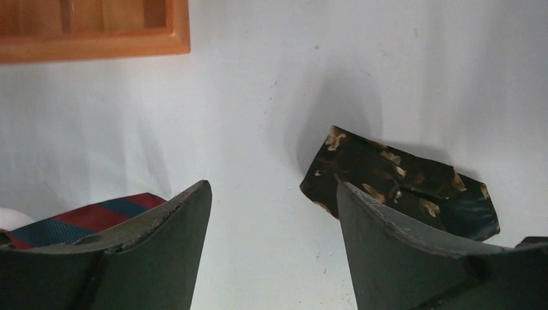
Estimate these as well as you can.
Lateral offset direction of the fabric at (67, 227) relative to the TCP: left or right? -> left
